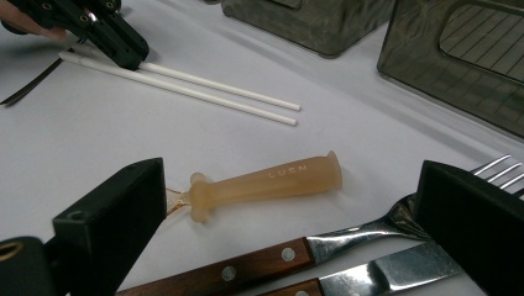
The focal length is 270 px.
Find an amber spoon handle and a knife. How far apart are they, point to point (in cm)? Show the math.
Amber spoon handle: pixel (272, 180), depth ≈ 13.6 cm
Knife: pixel (396, 269), depth ≈ 11.2 cm
Difference across the image ≈ 6.2 cm
Depth difference = 13.6 - 11.2 = 2.4 cm
Total distance = √(difference across the image² + depth difference²) = √(6.2² + 2.4²) = 6.6 cm
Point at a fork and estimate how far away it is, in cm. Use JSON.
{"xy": [345, 237], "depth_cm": 12.5}
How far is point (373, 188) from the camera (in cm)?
14.3
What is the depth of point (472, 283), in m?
0.108
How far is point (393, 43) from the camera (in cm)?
17.7
